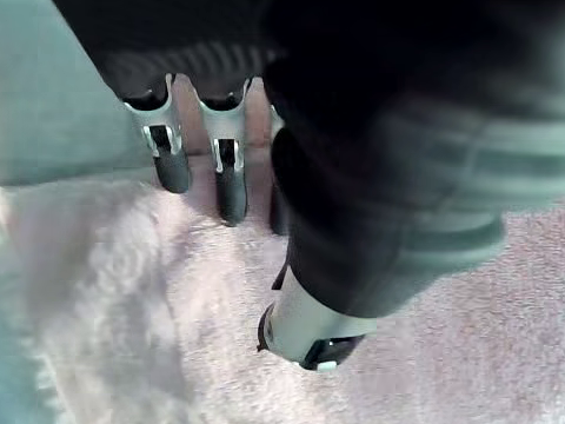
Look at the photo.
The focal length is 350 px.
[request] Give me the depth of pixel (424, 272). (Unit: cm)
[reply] About 6.5cm
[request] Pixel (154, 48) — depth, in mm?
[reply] About 79mm
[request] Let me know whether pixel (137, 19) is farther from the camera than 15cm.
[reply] No
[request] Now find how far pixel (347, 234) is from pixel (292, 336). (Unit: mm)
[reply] About 47mm
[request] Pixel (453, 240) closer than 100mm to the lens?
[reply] Yes
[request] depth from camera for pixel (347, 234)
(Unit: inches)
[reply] About 2.5in
